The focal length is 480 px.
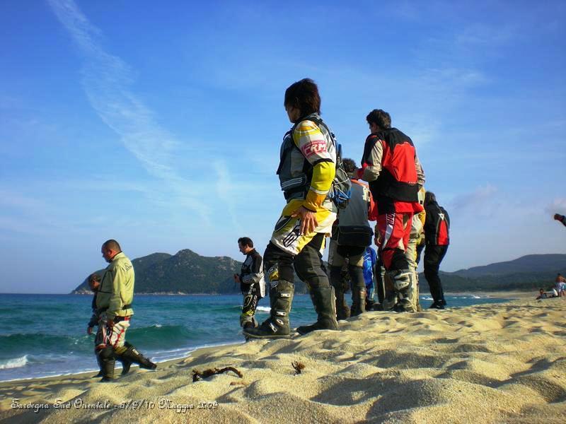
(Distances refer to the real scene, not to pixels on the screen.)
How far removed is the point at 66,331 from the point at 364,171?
15142mm

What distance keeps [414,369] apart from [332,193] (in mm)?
1710

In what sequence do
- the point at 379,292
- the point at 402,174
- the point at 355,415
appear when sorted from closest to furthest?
the point at 355,415, the point at 402,174, the point at 379,292

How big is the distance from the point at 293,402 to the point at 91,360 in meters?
8.90

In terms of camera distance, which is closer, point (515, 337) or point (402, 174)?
point (515, 337)

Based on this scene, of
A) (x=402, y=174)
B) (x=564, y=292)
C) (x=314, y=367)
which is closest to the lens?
(x=314, y=367)

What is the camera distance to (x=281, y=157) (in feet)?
13.0

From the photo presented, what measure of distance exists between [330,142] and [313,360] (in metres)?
1.71

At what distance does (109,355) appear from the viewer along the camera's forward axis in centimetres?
518

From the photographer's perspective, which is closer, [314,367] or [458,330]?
[314,367]

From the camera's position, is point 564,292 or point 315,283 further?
point 564,292

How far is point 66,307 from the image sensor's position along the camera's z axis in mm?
33500

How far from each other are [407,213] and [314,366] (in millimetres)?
2911

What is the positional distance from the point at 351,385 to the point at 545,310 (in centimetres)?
529

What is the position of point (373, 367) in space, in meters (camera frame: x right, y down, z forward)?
(0.48, 0.82, 2.55)

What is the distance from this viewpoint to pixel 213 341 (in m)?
12.3

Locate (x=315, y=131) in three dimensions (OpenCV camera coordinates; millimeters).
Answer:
(248, -618, 3721)

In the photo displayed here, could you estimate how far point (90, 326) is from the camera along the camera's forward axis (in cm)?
587

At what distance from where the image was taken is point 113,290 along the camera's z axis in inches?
208

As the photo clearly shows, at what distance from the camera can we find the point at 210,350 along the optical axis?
31.9ft

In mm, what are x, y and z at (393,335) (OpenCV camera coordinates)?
(872, 978, 3830)

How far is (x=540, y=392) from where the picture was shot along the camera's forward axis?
1951 millimetres

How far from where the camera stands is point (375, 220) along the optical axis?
5922 mm
